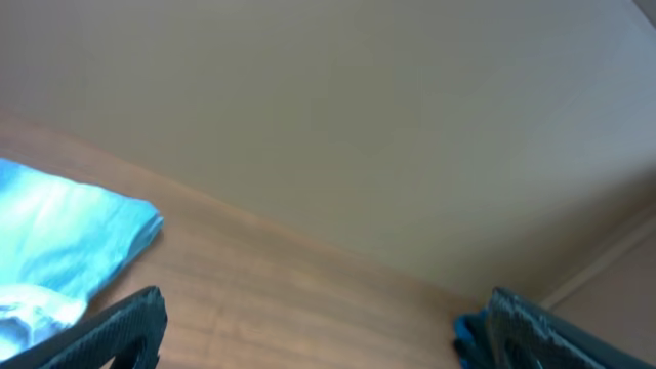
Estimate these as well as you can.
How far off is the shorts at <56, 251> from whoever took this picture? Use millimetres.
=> 409 millimetres
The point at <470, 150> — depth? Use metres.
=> 0.733 metres
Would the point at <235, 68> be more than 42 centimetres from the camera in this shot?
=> yes
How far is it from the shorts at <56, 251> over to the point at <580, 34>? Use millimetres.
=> 920 millimetres
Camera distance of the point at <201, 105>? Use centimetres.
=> 63.1 centimetres
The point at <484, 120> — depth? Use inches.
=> 27.5 inches
